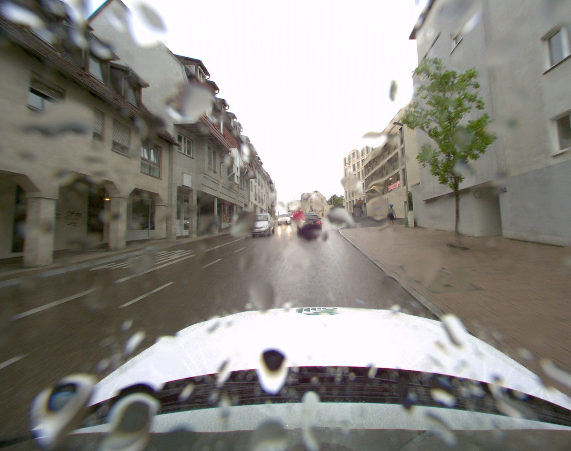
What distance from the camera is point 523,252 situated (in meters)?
6.69

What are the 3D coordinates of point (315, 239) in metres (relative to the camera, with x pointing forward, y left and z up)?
(14.00, -1.70, -0.75)

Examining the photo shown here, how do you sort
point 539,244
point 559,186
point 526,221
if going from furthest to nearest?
point 526,221 → point 539,244 → point 559,186

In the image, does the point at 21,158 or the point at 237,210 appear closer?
the point at 21,158

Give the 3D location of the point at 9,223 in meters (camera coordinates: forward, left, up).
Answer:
(11.39, 10.74, 0.12)

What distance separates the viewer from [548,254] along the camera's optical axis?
6.19m

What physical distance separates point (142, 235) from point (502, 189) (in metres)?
20.1

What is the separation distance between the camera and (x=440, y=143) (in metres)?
8.24

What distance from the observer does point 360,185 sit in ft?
231

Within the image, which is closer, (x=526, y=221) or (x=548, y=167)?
(x=548, y=167)

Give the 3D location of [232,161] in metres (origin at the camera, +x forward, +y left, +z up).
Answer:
(24.15, 4.72, 5.92)

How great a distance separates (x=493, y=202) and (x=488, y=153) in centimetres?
291

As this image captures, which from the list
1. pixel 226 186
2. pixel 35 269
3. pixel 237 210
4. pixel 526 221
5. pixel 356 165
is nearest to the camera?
pixel 526 221

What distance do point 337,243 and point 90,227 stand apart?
13267 mm

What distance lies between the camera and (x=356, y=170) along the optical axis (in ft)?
250

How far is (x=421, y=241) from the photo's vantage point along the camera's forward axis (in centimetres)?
1061

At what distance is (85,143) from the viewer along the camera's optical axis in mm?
11013

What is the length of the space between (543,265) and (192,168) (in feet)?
62.5

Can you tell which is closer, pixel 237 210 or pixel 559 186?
pixel 559 186

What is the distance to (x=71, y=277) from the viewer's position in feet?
26.9

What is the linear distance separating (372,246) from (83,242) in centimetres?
1472

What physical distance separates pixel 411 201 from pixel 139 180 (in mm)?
18270

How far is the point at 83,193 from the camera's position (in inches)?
578
